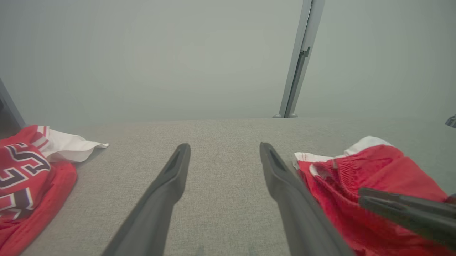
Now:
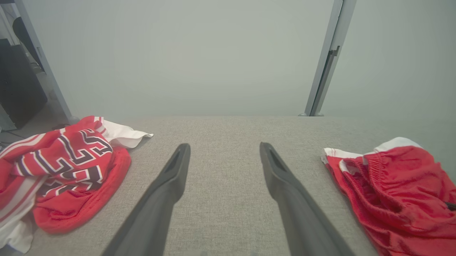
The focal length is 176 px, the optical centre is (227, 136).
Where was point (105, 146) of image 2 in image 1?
[41, 163]
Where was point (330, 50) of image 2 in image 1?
[301, 51]
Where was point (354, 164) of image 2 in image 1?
[324, 168]
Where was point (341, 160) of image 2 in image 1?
[311, 164]
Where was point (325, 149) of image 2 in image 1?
[295, 154]
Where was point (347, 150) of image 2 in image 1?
[319, 153]
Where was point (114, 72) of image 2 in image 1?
[71, 74]
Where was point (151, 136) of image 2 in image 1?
[105, 146]
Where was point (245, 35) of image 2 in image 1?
[216, 35]
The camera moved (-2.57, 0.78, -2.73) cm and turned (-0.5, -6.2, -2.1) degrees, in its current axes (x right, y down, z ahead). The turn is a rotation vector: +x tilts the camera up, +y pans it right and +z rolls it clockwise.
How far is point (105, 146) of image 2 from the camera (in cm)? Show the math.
Same point in image 1: (41, 163)
Lens distortion: too large to triangulate
Depth ≈ 24.7 cm
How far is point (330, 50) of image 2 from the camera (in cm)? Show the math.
Same point in image 1: (301, 51)
Lens distortion: small
Without the rotation = (301, 51) rotated by (0.5, 6.2, 2.1) degrees = (328, 48)
Shift in x = 328 − 330 = -2 px, too small to triangulate
Depth ≈ 61.9 cm
